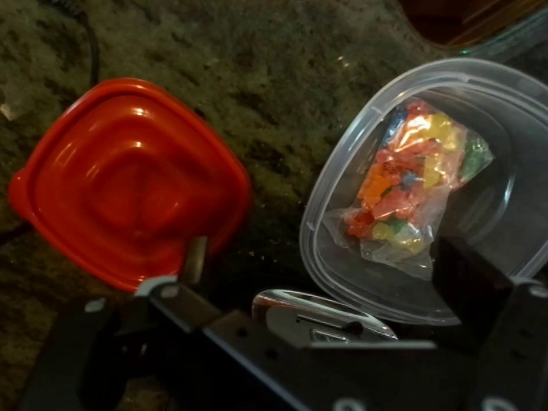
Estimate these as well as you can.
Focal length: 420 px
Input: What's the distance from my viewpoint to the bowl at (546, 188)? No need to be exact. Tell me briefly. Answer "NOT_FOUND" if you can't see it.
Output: Maybe 28 cm.
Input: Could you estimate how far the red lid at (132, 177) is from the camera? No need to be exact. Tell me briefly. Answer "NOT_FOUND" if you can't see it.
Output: The camera is 32 cm from the red lid at (132, 177).
